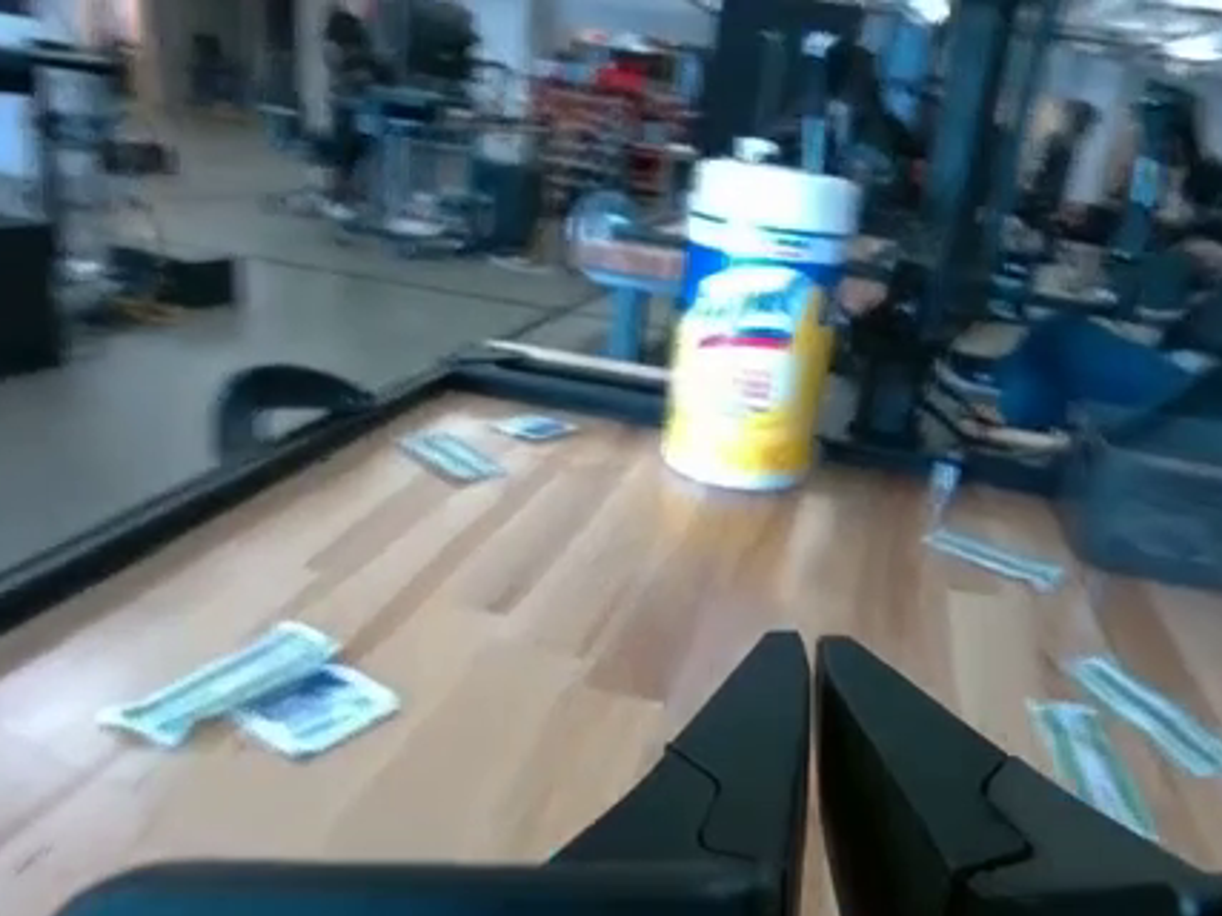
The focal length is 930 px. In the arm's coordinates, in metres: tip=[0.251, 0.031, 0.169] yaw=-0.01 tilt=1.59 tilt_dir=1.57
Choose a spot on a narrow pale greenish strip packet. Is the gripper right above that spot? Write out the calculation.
Narrow pale greenish strip packet: pixel (1143, 705)
Spot straight below the gripper: below the picture
Gap right in the picture ≈ 0.213 m
Gap up in the picture ≈ 0.312 m
Picture right, in the arm's axes = (cos(yaw), sin(yaw)) = (cos(-0.01), sin(-0.01)) = (1.000, -0.010)
Picture up, in the arm's axes = (-sin(yaw), cos(yaw)) = (0.010, 1.000)
Move = gap right × picture right + gap up × picture up = 0.213 × (1.000, -0.010) + 0.312 × (0.010, 1.000) = (0.216, 0.310) m
Target = tip + move = (0.251, 0.031) + (0.216, 0.310) = (0.467, 0.341) m
Distance to move = √(0.216² + 0.310²) = 0.378 m
Lined up (within 0.02 m)? 0.378 ≥ 0.02, so no
